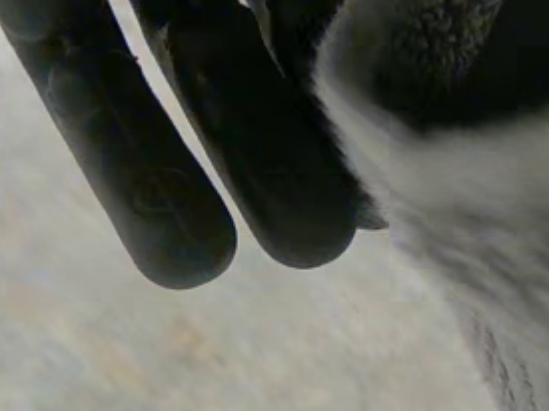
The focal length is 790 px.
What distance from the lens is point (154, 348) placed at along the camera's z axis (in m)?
0.668

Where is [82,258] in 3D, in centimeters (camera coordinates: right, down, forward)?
(-15.8, 4.6, 68.4)

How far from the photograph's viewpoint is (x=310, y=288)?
67.8 cm

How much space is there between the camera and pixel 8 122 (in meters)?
0.706

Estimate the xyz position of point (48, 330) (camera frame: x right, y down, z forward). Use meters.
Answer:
(-0.183, 0.104, 0.672)

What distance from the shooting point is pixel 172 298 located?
67.5 cm

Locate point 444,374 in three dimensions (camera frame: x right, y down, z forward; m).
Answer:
(0.147, 0.147, 0.661)

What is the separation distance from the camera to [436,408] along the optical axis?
0.655m

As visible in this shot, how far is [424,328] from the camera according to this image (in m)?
0.670

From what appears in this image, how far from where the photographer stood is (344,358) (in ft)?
2.181

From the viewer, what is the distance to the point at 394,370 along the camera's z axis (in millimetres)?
662

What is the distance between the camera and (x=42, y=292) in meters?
0.678
